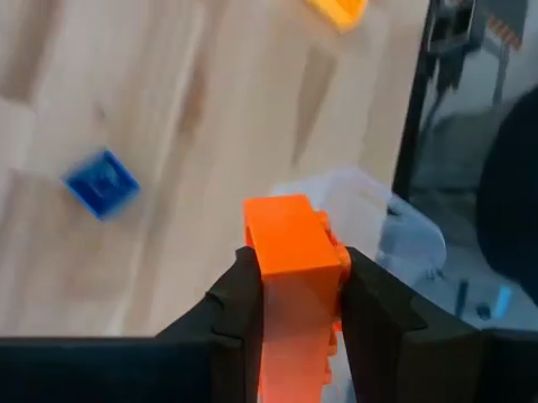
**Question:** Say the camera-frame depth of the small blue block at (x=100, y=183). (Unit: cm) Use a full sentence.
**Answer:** From where the picture was taken, the small blue block at (x=100, y=183) is about 22.7 cm away.

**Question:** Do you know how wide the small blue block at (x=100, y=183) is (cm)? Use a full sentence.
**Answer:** The real-world width of the small blue block at (x=100, y=183) is close to 3.3 cm.

